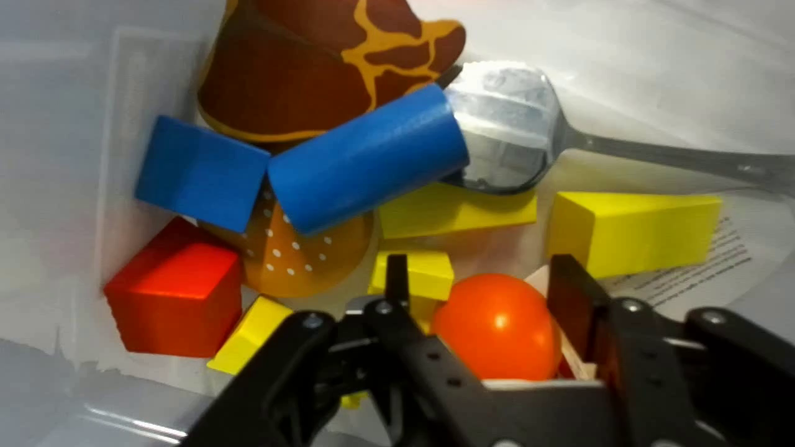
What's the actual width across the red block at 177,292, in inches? 2.1 in
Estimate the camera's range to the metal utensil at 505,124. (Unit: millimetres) 157 mm
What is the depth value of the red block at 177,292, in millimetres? 150 mm
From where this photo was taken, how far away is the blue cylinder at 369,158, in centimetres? 13.5 cm
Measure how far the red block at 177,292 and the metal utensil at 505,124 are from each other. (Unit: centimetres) 12.4 cm
